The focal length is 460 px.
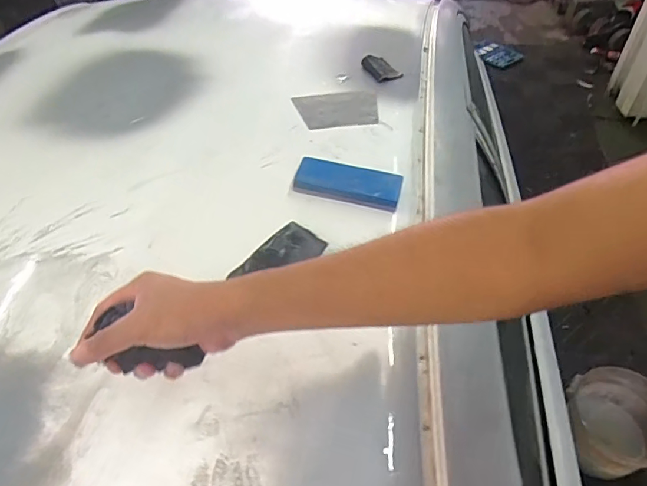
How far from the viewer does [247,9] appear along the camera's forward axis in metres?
1.160

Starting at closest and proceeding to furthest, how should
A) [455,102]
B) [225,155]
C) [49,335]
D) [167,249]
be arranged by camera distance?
[49,335] → [167,249] → [225,155] → [455,102]

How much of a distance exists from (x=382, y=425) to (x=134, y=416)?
250 mm

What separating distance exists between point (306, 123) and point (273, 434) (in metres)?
0.463

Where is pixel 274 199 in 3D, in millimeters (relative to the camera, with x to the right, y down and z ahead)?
(-67, -60, 636)

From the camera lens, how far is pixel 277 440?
1.467ft

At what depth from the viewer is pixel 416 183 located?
66.0 centimetres

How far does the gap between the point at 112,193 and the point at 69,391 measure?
0.873ft

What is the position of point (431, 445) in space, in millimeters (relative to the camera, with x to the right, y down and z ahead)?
(108, 202, 460)

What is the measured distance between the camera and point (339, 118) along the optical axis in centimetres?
73.9

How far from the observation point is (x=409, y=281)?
1.077 ft

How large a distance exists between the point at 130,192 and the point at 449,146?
0.479m

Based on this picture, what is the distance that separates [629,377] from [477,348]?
1.438m

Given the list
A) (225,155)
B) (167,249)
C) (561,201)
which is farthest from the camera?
(225,155)

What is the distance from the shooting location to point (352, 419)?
1.545 ft

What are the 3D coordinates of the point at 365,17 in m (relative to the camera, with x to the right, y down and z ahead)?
(0.114, -0.616, 1.256)

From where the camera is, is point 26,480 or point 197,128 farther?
point 197,128

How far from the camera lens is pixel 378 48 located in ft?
3.290

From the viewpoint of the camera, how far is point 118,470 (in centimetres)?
43.3

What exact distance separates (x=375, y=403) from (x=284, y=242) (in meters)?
0.217

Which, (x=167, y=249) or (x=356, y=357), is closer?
(x=356, y=357)

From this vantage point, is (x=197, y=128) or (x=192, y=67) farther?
(x=192, y=67)

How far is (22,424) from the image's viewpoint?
1.503 ft
